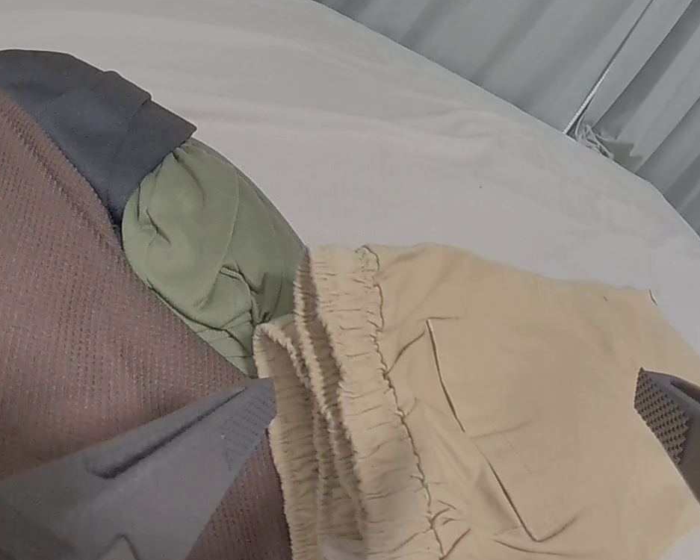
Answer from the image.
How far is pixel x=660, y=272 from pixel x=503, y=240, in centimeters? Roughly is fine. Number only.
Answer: 39
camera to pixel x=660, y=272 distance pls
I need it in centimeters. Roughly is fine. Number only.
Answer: 53
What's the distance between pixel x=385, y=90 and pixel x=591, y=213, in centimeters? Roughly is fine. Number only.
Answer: 42
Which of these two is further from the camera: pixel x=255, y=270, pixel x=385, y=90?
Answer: pixel x=385, y=90
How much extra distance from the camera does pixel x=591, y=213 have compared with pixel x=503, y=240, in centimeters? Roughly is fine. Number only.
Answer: 21
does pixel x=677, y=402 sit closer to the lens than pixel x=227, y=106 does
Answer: yes
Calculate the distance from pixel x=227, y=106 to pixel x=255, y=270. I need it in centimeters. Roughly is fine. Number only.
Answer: 21
